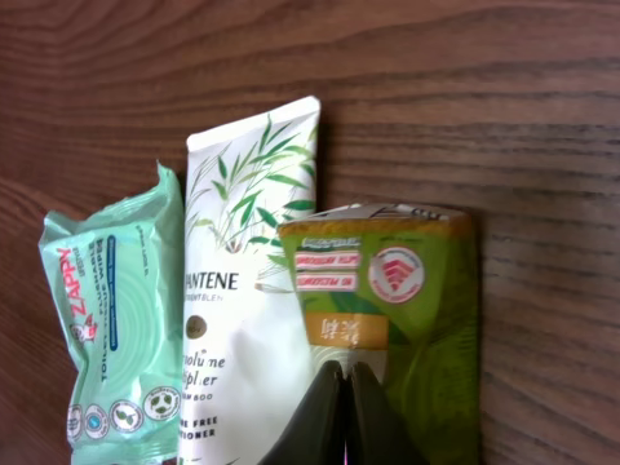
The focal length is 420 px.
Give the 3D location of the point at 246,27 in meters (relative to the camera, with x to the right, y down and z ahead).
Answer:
(-0.029, -0.093, 0.192)

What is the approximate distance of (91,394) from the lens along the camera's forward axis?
18.5cm

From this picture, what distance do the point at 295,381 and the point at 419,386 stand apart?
1.96 inches

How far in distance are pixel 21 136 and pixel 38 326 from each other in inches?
4.73

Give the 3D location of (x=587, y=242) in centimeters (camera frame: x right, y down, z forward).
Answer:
(8.7, 0.3, 12.5)

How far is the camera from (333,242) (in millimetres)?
115

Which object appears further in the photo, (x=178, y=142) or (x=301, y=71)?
(x=178, y=142)

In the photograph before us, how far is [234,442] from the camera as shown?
142mm

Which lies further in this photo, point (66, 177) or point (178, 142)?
point (66, 177)

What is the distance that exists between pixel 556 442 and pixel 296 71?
0.551 ft

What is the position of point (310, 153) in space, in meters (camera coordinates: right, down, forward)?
(0.001, -0.029, 0.152)

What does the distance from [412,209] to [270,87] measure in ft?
0.315

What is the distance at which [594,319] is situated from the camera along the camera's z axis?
0.405 ft

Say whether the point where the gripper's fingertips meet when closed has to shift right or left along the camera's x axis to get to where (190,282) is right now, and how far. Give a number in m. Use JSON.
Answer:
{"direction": "left", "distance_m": 0.052}

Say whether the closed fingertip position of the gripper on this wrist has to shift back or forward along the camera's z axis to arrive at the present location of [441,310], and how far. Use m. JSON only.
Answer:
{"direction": "forward", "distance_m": 0.018}

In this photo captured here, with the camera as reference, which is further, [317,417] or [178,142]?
[178,142]

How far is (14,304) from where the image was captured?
0.280 m

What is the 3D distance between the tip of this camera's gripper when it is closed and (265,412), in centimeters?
6.1

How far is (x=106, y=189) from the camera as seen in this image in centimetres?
23.8

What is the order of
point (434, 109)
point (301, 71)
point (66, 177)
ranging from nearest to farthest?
point (434, 109), point (301, 71), point (66, 177)

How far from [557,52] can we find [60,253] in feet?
0.723

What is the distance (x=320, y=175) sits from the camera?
172 millimetres

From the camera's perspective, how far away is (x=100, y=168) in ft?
0.789

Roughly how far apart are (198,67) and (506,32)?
14.0cm

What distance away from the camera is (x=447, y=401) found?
0.125 meters

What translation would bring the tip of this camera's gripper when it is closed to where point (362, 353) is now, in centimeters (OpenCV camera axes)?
(0.6, -0.4, 1.0)

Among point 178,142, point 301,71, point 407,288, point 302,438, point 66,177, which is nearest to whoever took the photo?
point 302,438
